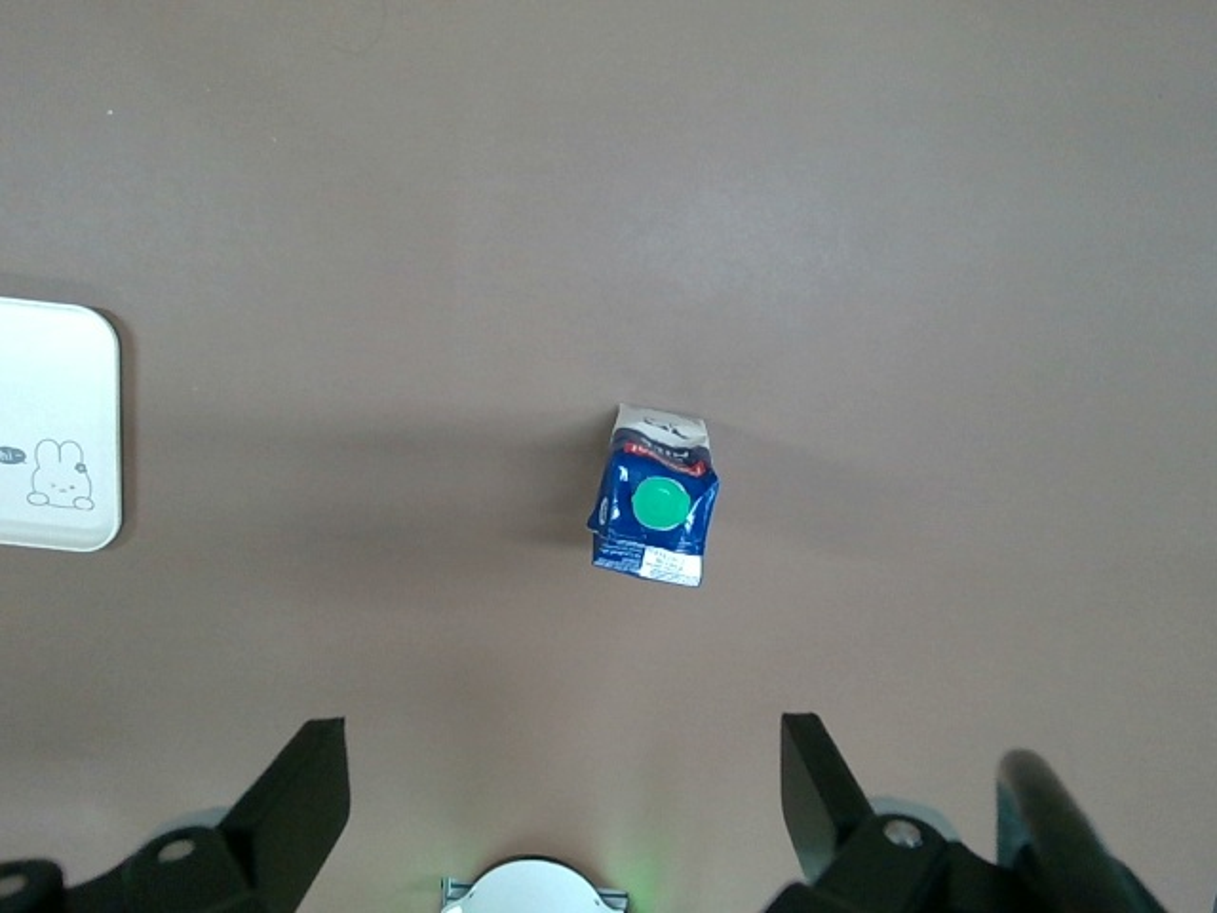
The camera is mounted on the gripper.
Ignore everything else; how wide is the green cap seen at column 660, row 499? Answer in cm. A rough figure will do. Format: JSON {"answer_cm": 4}
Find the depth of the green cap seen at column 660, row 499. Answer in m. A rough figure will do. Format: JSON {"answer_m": 0.45}
